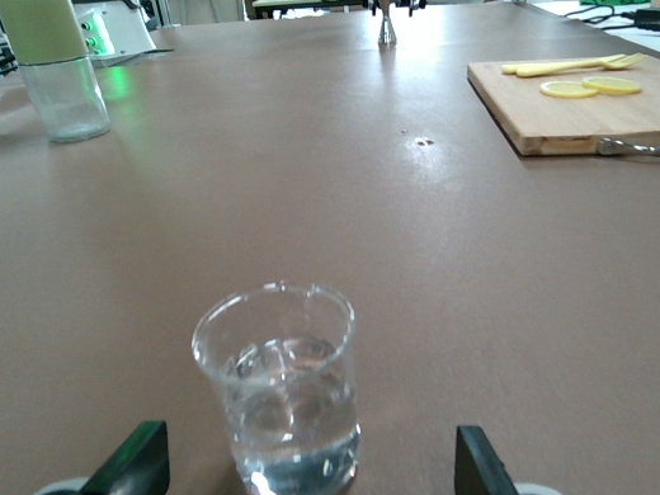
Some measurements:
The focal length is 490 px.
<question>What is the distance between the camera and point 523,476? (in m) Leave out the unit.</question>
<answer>0.159</answer>
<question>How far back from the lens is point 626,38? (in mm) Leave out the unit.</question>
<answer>860</answer>
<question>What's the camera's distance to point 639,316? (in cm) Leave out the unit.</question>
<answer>22.1</answer>
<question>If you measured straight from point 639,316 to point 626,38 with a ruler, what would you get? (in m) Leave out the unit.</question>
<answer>0.851</answer>
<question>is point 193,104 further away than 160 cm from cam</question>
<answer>No</answer>
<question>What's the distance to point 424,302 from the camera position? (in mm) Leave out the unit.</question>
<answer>246</answer>
